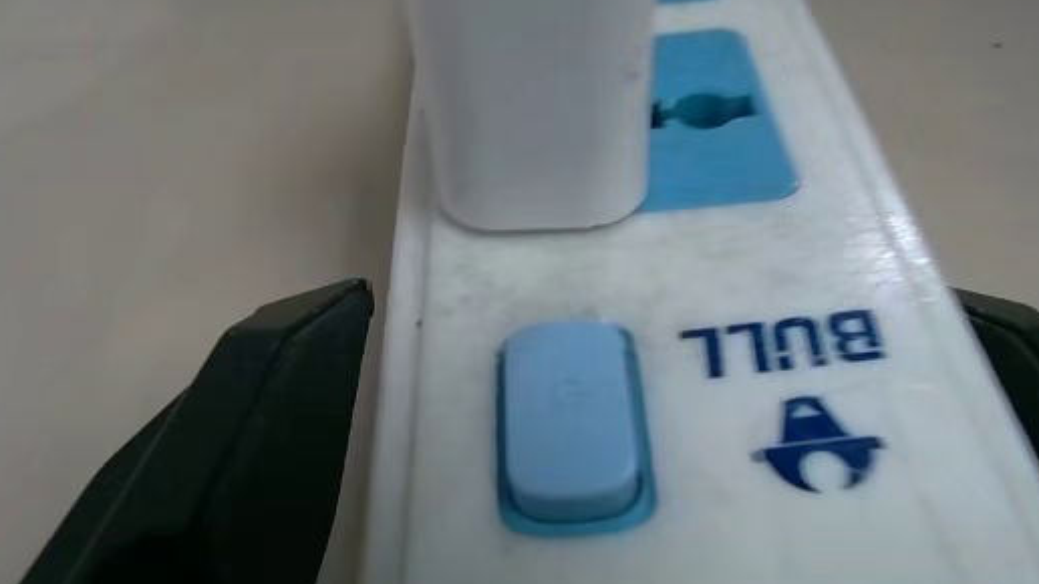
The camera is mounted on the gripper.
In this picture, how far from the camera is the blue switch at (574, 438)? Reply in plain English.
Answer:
Looking through the camera, the blue switch at (574, 438) is about 6.7 centimetres away.
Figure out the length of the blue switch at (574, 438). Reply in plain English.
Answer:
From one end to the other, the blue switch at (574, 438) is roughly 1.9 centimetres.
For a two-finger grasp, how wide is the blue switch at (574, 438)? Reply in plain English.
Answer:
The span of the blue switch at (574, 438) from edge to edge is 1.2 centimetres.
